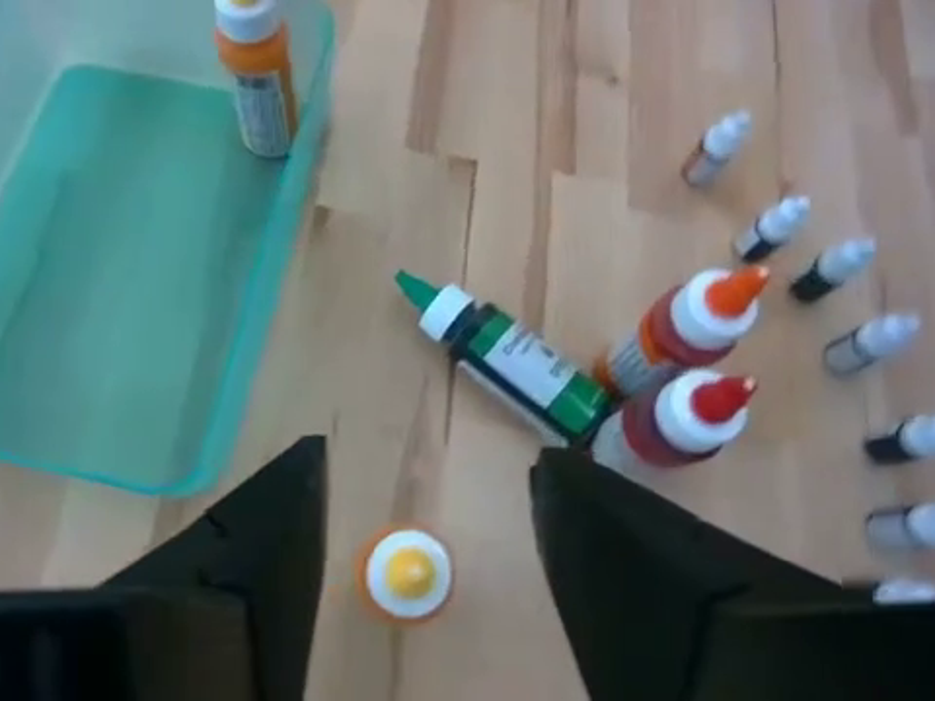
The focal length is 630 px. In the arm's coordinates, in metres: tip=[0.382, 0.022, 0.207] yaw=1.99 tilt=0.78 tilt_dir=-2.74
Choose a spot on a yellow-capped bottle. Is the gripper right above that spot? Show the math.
Yellow-capped bottle: pixel (408, 575)
Spot straight below the gripper: (408, 547)
Offset right in the image ~ -0.001 m
Offset up in the image ~ -0.009 m
Image right, in the arm's axes = (cos(yaw), sin(yaw)) = (cos(1.99), sin(1.99)) = (-0.407, 0.913)
Image up, in the arm's axes = (-sin(yaw), cos(yaw)) = (-0.913, -0.407)
Move = offset right * image right + offset up * image up = -0.001 * (-0.407, 0.913) + (-0.009) * (-0.913, -0.407) = (0.009, 0.003) m
New position = tip + move = (0.382, 0.022) + (0.009, 0.003) = (0.391, 0.025) m
Length of the move = sqrt(0.009**2 + 0.003**2) = 0.009 m
Lined up (within 0.02 m)? 0.009 < 0.02, so yes
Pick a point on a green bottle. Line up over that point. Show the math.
Green bottle: pixel (509, 361)
Spot straight below the gripper: (408, 547)
Offset right in the image ~ 0.050 m
Offset up in the image ~ 0.090 m
Image right, in the arm's axes = (cos(yaw), sin(yaw)) = (cos(1.99), sin(1.99)) = (-0.407, 0.913)
Image up, in the arm's axes = (-sin(yaw), cos(yaw)) = (-0.913, -0.407)
Move = offset right * image right + offset up * image up = 0.050 * (-0.407, 0.913) + 0.090 * (-0.913, -0.407) = (-0.103, 0.009) m
New position = tip + move = (0.382, 0.022) + (-0.103, 0.009) = (0.279, 0.031) m
Length of the move = sqrt((-0.103)**2 + 0.009**2) = 0.103 m
Lined up already (within 0.02 m)? 0.103 >= 0.02, so no
